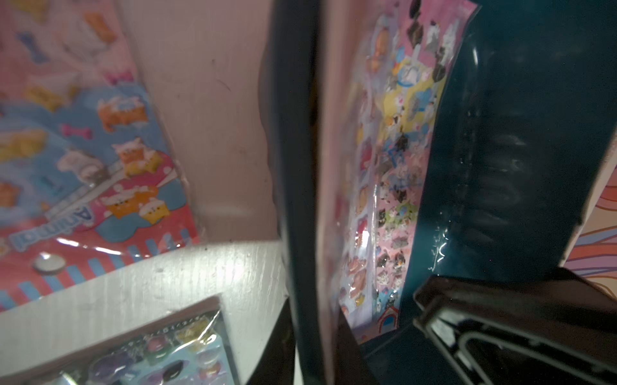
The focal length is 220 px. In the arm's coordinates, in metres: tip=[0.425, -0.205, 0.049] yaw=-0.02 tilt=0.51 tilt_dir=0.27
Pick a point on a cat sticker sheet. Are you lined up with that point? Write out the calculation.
Cat sticker sheet: at (95, 210)
Where the gripper would land: (282, 266)
Gap right in the picture ~ -0.069 m
Gap up in the picture ~ 0.047 m
Picture right, in the arm's axes = (cos(yaw), sin(yaw)) = (cos(-0.02), sin(-0.02)) = (1.000, -0.020)
Picture up, in the arm's axes = (-sin(yaw), cos(yaw)) = (0.020, 1.000)
Move = gap right * picture right + gap up * picture up = -0.069 * (1.000, -0.020) + 0.047 * (0.020, 1.000) = (-0.068, 0.048) m
Goal = tip + move = (0.425, -0.205) + (-0.068, 0.048) = (0.357, -0.157) m
Length of the move = sqrt((-0.068)**2 + 0.048**2) = 0.083 m
Lined up (within 0.02 m)? 0.083 >= 0.02, so no
